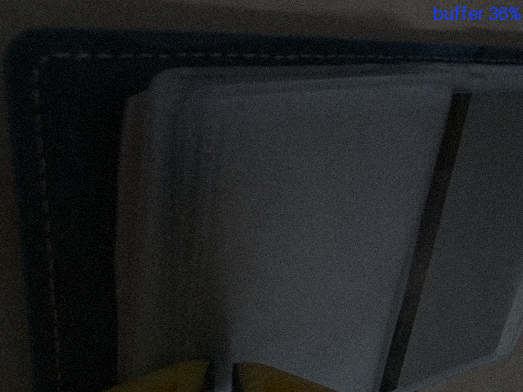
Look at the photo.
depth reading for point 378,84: 8.3 centimetres.
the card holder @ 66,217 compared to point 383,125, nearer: The card holder @ 66,217.
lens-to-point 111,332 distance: 7.7 centimetres.
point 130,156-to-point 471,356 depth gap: 8.9 centimetres.
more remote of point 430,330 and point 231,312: Point 430,330.
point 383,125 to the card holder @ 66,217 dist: 5.5 centimetres.
